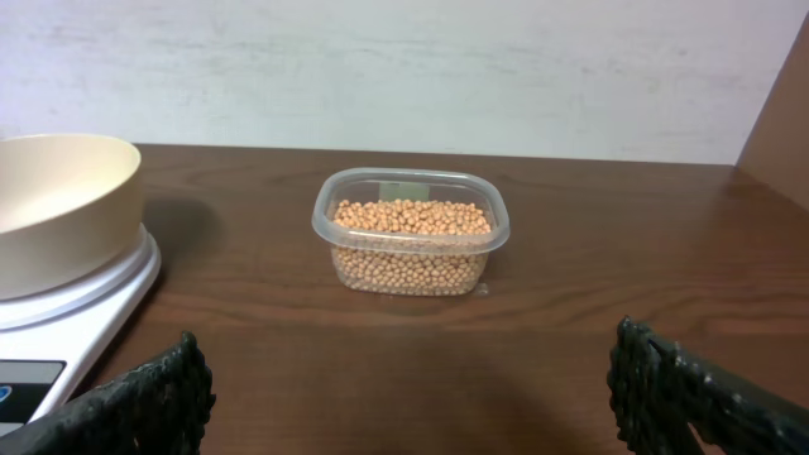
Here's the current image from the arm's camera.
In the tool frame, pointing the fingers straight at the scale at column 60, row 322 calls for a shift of 0.235 metres left and 0.106 metres down.
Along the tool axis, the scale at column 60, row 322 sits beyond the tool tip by 0.152 metres.
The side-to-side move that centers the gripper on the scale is 0.235 metres left.
